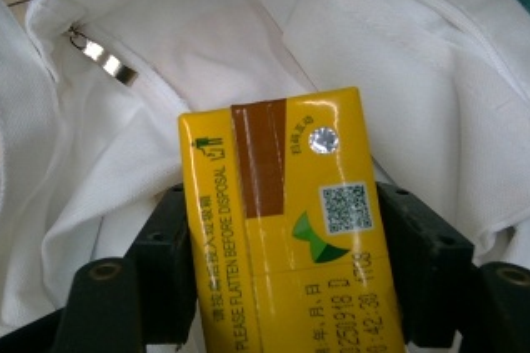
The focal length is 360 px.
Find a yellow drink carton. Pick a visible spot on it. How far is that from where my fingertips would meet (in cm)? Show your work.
Where the fingertips would meet: at (278, 207), depth ≈ 11.2 cm
Yellow drink carton: at (297, 300), depth ≈ 7.5 cm
Ahead = object depth - fingertip depth = 7.5 - 11.2 = -3.7 cm
Right of the fingertips ≈ 0.1 cm
Down from the fingertips ≈ 1.7 cm
Straight-line distance = √(ahead² + right² + down²) = √((-3.7)² + 0.1² + 1.7²) = 4.1 cm
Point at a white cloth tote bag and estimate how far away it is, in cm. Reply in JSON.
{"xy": [484, 109], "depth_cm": 14.2}
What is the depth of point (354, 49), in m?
0.162
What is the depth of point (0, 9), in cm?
14.4
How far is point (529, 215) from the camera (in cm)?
12.5
